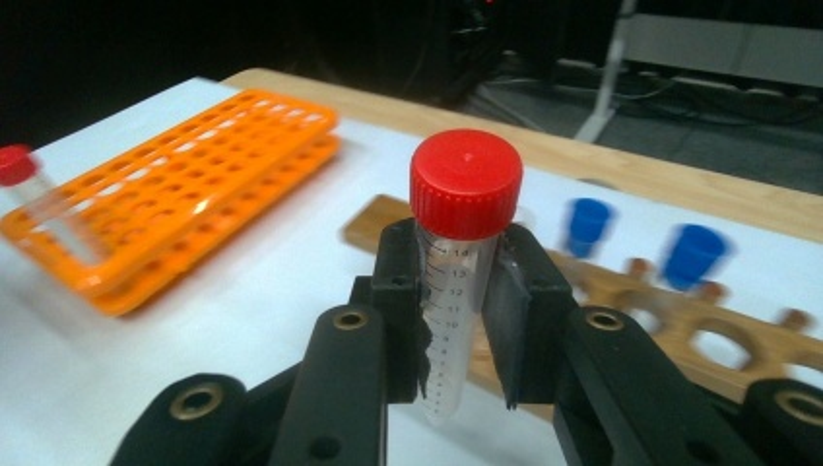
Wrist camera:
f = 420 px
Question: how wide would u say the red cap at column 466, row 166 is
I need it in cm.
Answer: roughly 1.6 centimeters

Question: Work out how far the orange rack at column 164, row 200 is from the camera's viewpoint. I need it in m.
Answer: roughly 0.300 meters

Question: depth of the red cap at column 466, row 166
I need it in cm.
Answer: roughly 6.5 centimeters

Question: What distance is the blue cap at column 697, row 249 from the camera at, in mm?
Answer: roughly 132 millimeters

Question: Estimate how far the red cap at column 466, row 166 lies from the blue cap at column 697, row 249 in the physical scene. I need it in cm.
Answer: roughly 10.8 centimeters

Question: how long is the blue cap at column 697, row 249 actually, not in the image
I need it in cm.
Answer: roughly 2.1 centimeters

